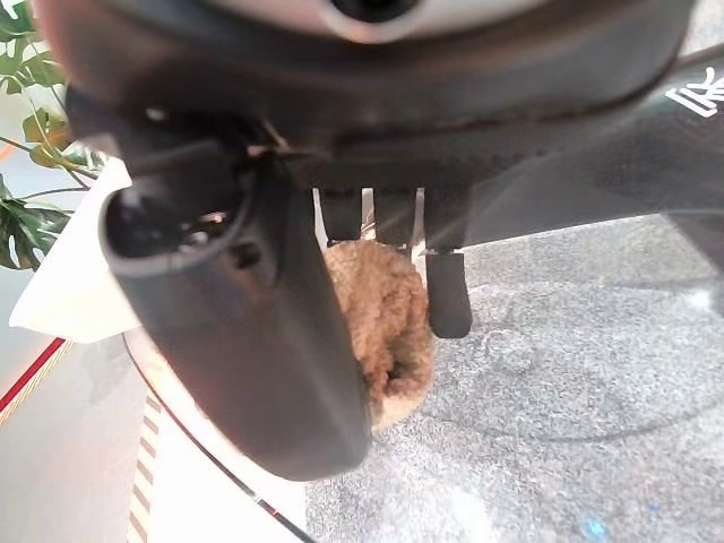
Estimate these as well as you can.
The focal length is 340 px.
Point (691, 273) is at a depth of 41.4 cm.
Comparing point (291, 255) and point (101, 474), the more distant object is point (101, 474).
From point (568, 441) to point (439, 166) it is 44.7 cm.
The straight-line distance between point (531, 113) and point (291, 255) is 5.1 cm.
Point (439, 166) sits 7.0 cm from the camera.
Looking at point (568, 441) and point (531, 113), the camera sits closer to point (531, 113).
From where the picture was taken, point (638, 506) is about 34.1 cm away.
A straight line from point (691, 273) to point (101, 474) would be 128.8 cm long.
